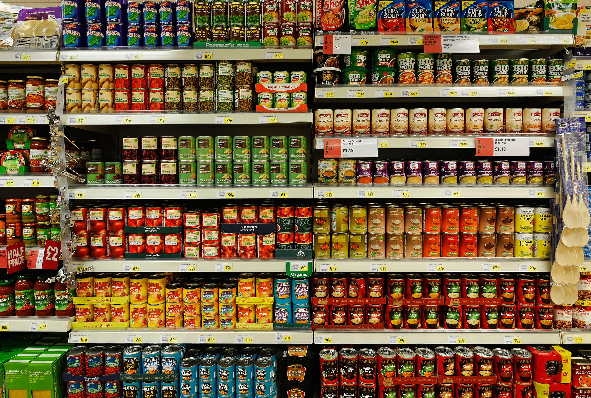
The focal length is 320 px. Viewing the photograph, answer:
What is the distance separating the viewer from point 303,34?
6.71ft

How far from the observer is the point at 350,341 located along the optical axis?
2.03 m

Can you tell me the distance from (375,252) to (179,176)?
134cm

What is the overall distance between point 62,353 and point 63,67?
183cm

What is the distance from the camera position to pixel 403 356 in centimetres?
196

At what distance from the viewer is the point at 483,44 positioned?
2.03 m

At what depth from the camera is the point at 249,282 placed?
206 centimetres

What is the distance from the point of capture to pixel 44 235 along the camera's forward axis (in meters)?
2.13

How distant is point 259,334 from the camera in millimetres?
2041

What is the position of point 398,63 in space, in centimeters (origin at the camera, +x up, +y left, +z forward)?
(87, -66, 208)

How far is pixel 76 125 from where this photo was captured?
218 centimetres

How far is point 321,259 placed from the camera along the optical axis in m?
2.05

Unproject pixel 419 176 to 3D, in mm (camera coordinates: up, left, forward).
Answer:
(143, -786, 2055)

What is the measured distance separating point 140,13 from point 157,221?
135 centimetres

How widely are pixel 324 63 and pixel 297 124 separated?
0.51 metres

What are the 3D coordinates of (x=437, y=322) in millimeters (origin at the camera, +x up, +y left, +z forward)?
(-796, -914, 2088)

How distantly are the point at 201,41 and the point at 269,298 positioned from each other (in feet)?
5.52

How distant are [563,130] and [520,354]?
140cm
